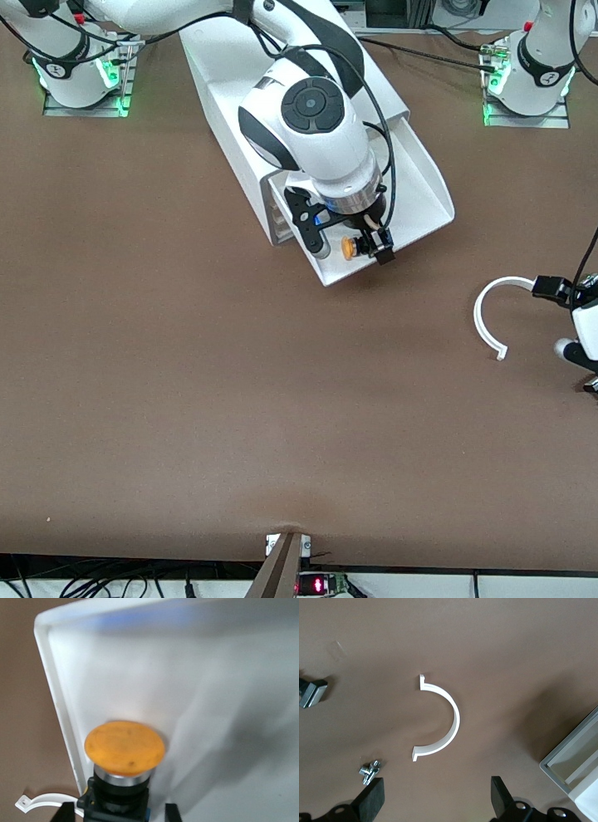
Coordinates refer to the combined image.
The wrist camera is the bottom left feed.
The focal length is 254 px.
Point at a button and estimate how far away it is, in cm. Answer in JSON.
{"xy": [122, 745], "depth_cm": 12.9}
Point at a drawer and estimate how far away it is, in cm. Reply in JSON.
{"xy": [221, 697], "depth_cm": 12.3}
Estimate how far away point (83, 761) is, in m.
0.166
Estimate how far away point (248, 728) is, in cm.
12.8
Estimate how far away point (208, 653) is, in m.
0.115
